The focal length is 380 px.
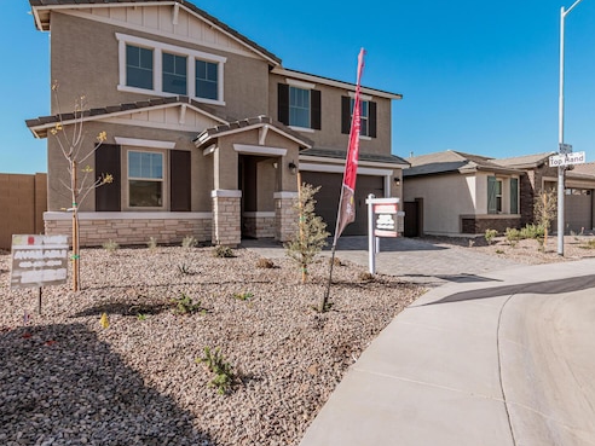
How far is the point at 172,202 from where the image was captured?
37.1 feet

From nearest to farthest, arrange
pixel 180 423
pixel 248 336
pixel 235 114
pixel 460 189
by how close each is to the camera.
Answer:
pixel 180 423 → pixel 248 336 → pixel 235 114 → pixel 460 189

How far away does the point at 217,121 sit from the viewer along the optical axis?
12.0 metres

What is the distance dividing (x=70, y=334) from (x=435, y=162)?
20.3 metres

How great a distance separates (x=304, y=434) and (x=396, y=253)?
9429mm

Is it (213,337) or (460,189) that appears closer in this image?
(213,337)

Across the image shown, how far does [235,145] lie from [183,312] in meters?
6.81

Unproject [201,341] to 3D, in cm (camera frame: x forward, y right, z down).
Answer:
(411, -104, 128)

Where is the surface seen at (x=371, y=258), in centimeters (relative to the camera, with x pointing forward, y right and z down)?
(807, 159, 75)

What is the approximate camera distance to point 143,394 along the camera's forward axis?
313 cm

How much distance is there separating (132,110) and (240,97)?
13.9 feet

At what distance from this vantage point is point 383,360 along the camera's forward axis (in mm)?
3984

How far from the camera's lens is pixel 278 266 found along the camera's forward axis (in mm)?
8382

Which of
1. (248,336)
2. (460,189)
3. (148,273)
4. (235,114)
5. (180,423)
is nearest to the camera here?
(180,423)

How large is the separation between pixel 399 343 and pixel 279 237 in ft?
24.9

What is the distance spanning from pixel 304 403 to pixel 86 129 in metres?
9.89

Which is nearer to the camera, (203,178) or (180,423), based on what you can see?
(180,423)

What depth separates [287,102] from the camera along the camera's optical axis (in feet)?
49.2

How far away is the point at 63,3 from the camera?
10.6 metres

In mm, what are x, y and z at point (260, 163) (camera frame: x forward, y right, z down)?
(13333, -1304, -2105)

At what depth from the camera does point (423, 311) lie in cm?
582

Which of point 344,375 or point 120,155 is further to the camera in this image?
point 120,155

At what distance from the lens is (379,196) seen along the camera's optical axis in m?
16.7
